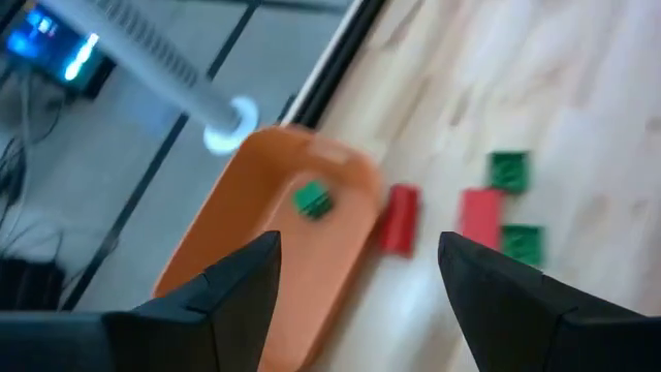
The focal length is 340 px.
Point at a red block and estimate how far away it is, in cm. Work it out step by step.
Position in the image: (480, 200)
Opposite edges: (460, 217), (500, 220)
Span in the image = sqrt((500 - 460)**2 + (220 - 217)**2) = 40 px
Real span ~ 3.0 cm
Depth = focal length * real span / span in the image = 340 * 3.0 / 40 = 25.5 cm
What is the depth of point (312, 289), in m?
0.323
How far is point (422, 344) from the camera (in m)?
0.276
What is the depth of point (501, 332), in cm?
7.4
